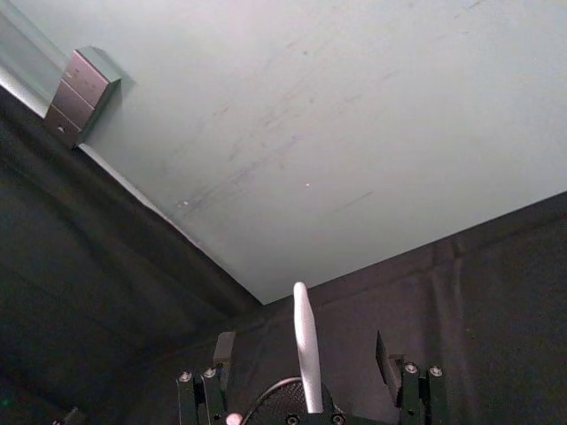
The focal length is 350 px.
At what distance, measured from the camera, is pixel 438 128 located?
2.088ft

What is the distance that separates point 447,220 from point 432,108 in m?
0.254

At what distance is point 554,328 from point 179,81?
729mm

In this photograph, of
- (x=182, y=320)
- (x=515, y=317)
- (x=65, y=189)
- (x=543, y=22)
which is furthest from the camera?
(x=182, y=320)

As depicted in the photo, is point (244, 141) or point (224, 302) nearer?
point (244, 141)

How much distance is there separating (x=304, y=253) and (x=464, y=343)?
63.9 centimetres

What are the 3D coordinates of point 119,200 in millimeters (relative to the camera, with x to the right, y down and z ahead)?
(-442, -34, 939)

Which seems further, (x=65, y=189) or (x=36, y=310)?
(x=65, y=189)

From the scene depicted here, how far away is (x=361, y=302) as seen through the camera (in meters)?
0.417

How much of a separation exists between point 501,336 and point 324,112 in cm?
50.8

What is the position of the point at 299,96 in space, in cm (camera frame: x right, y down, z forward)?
(3.3, -22.7, 67.5)

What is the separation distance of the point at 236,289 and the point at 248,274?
5.8 centimetres

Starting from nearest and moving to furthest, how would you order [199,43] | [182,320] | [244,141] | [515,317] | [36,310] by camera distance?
[515,317] < [199,43] < [244,141] < [36,310] < [182,320]

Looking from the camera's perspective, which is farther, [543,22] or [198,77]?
[198,77]

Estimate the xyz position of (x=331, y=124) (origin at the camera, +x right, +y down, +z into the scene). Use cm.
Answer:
(9.7, -17.6, 69.1)

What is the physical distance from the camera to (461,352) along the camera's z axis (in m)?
0.294

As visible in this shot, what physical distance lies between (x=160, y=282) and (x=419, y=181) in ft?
2.419

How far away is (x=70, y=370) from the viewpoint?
85.2 cm

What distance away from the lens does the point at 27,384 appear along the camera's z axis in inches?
31.13

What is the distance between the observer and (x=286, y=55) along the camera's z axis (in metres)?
0.637

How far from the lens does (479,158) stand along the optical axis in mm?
648

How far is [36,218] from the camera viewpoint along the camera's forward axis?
863 millimetres

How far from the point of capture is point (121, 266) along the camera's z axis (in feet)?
3.122
